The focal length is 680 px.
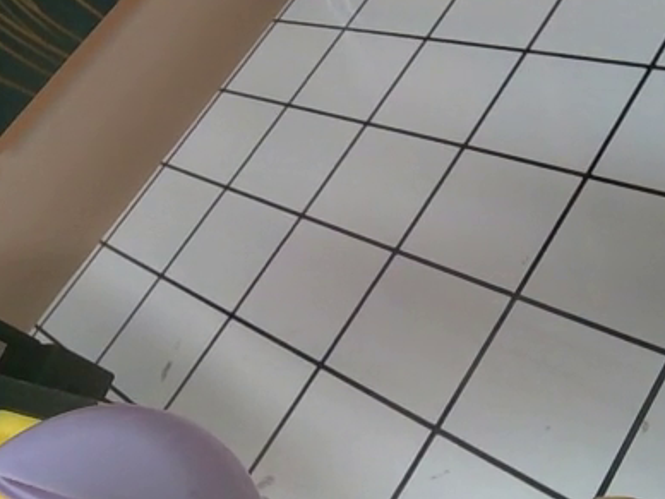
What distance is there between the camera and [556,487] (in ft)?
1.182

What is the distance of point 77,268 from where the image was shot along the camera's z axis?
66.5 centimetres

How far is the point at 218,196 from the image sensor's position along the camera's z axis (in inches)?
24.59

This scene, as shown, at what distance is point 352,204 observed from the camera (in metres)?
0.544

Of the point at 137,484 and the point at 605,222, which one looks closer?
the point at 137,484

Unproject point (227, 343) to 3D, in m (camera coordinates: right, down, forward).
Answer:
(-0.082, 0.073, 0.522)

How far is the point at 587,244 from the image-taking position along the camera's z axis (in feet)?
1.420

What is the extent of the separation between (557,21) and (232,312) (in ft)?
1.151

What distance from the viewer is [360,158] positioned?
0.568m

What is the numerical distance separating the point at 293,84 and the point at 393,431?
0.373 metres

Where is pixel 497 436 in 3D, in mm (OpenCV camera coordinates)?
(97, 109, 390)

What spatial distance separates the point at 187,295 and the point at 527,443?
12.18 inches

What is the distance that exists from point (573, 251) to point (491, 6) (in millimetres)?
270

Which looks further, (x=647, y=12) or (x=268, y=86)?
(x=268, y=86)

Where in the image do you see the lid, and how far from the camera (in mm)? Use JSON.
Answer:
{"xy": [131, 487], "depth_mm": 86}

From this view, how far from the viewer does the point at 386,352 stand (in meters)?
0.455

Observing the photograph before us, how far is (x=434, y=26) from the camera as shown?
617mm

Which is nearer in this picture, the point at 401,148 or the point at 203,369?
the point at 203,369
